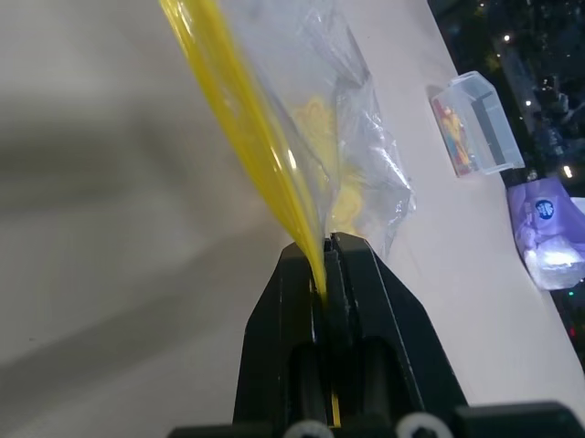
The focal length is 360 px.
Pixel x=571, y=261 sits 39.7 cm from the camera.
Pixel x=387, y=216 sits 15.1 cm from the camera.
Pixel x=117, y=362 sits 8.5 cm from the camera.
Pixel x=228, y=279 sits 11.4 cm from the camera.
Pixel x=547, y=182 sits 43.0 cm from the camera.
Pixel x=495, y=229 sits 39.1 cm from the camera.
